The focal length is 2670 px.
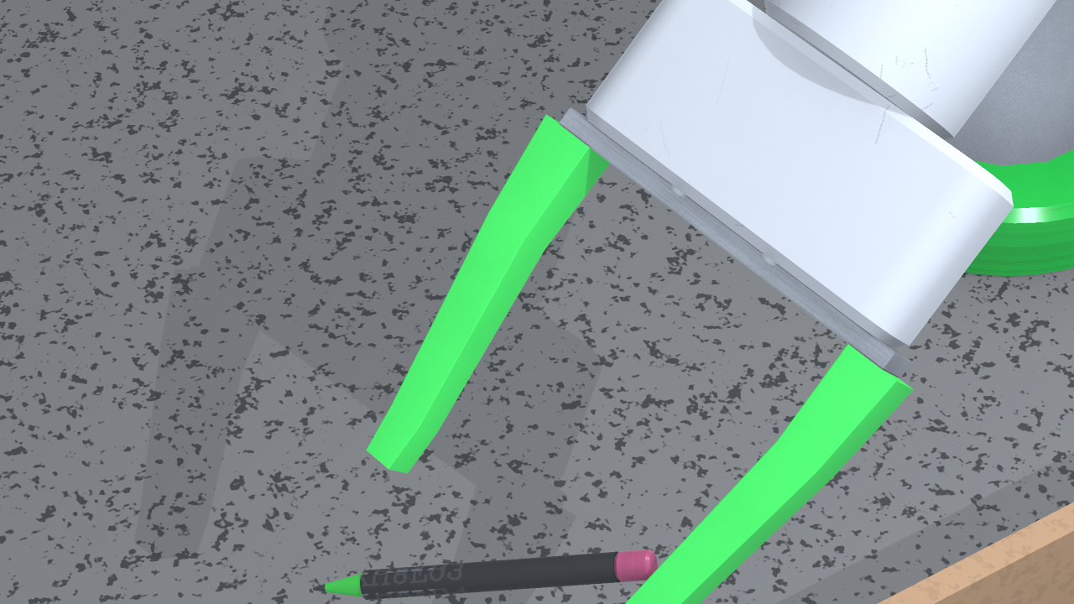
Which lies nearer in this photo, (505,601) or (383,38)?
(505,601)

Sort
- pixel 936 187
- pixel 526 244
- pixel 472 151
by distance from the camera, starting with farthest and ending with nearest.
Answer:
pixel 472 151, pixel 526 244, pixel 936 187

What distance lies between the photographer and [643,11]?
3.808ft

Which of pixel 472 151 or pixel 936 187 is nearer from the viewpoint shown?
pixel 936 187

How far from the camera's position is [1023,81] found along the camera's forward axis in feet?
3.290

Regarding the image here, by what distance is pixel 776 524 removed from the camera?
2.439ft

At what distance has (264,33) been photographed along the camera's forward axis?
1150 mm

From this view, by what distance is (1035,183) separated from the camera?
102.3 cm

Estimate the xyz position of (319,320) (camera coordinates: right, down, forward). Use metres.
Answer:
(-0.083, 0.007, 1.018)

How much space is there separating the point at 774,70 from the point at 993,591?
0.510 feet

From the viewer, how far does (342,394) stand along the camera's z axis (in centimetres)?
98.9

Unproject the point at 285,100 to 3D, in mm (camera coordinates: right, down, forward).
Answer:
(-105, -84, 1116)

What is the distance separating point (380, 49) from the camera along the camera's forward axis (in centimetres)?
114.1

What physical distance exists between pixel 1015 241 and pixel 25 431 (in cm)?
37.8

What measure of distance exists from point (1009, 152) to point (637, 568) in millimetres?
343

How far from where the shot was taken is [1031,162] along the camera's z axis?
3.383ft

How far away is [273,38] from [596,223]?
182mm
